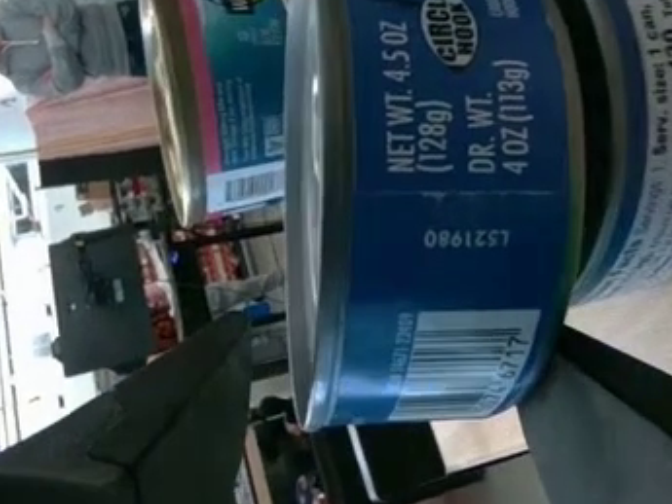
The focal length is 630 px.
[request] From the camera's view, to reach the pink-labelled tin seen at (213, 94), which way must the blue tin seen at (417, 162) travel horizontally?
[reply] left
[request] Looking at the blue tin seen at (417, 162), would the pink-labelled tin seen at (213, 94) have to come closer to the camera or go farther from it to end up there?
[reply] closer
